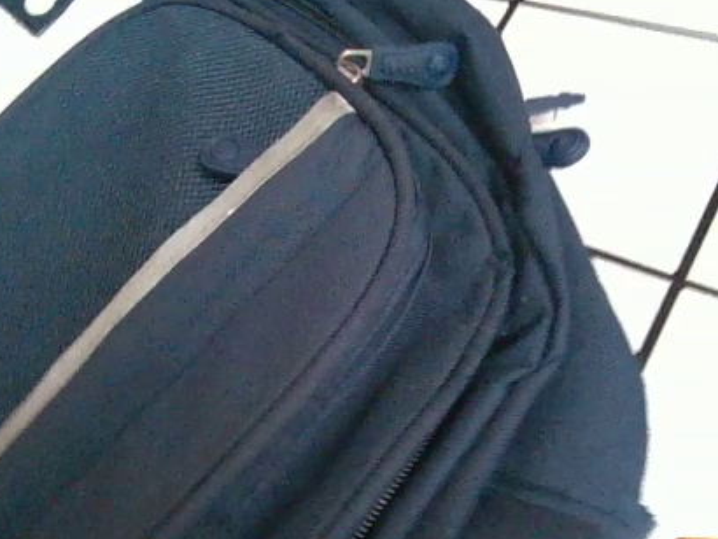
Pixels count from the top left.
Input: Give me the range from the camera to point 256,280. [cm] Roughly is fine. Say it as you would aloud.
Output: Eighteen centimetres
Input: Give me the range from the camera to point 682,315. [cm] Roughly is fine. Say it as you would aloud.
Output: Twenty-two centimetres
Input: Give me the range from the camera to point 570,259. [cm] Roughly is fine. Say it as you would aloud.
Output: Nineteen centimetres
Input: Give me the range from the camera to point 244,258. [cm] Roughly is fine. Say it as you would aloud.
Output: Eighteen centimetres
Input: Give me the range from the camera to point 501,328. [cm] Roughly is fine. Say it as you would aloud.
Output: Seventeen centimetres
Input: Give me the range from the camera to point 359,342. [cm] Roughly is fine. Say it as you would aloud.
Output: Seventeen centimetres
